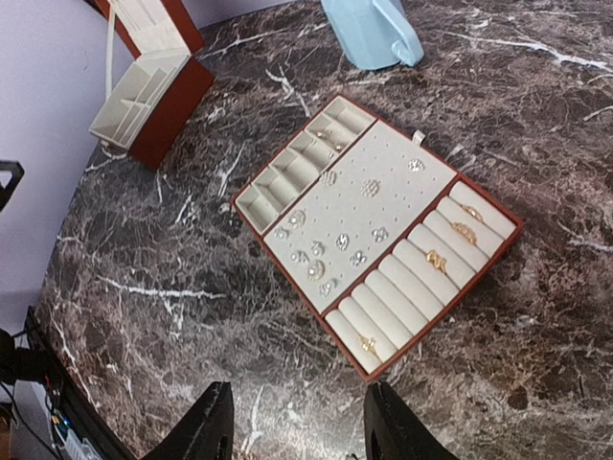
The cream-lined tray at x=381, y=235 is, relative to the gripper in this image, on the right.
The small silvery stud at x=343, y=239 is out of line with the gripper, and to fix that it must be moved in the image to the left.
